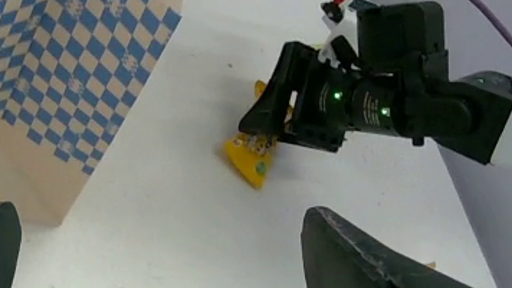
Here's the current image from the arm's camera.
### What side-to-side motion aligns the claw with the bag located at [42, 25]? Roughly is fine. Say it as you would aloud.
left: seventy-eight millimetres

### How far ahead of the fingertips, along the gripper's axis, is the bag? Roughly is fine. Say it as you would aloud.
one hundred ninety-six millimetres

